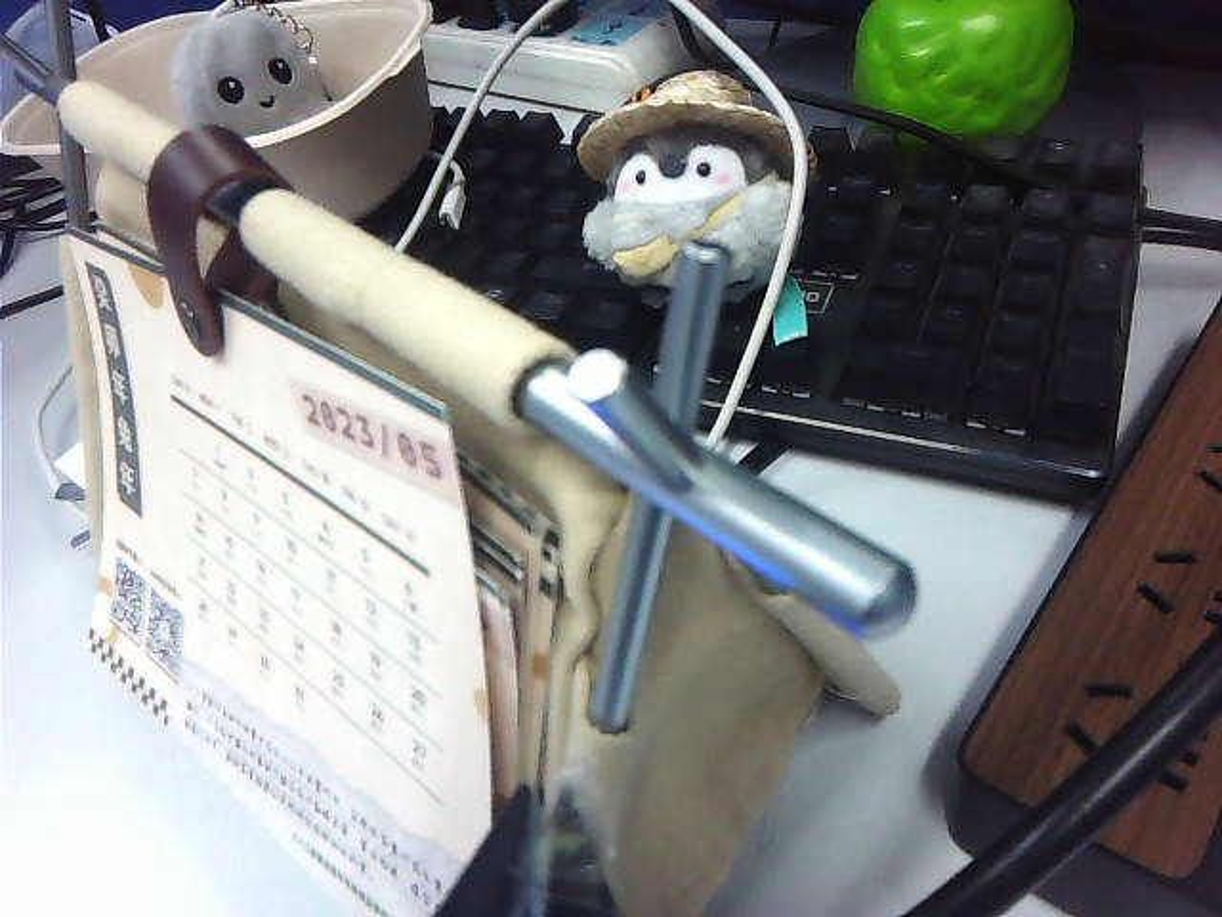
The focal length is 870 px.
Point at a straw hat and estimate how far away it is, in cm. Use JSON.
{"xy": [701, 96], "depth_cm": 26.3}
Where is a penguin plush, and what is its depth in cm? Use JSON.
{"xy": [694, 163], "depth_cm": 25.8}
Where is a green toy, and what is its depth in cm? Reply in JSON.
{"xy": [974, 67], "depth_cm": 31.4}
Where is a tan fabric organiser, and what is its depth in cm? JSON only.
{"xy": [396, 323], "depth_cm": 11.3}
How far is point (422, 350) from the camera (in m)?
0.109
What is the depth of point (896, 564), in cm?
7.7
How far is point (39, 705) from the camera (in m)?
0.257
